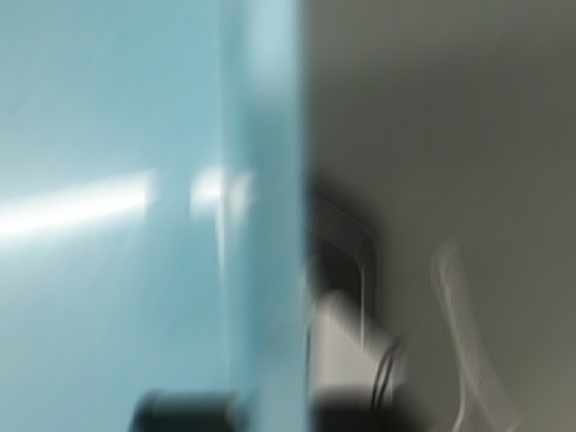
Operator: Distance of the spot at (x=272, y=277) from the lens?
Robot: Around 9.9 centimeters.
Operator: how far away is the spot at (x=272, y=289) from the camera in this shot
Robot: It's 9.9 centimeters away.
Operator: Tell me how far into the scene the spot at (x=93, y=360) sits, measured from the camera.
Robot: Looks like 17.8 centimeters.
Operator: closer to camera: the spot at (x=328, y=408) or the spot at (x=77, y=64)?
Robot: It looks like the spot at (x=328, y=408) is nearer.
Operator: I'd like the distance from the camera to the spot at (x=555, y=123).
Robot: Maybe 101.7 centimeters.
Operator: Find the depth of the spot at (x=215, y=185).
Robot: About 18.3 centimeters from the camera.
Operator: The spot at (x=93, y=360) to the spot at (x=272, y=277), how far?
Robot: Roughly 9.0 centimeters in a straight line.
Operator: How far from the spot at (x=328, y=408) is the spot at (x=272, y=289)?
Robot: roughly 1.8 centimeters
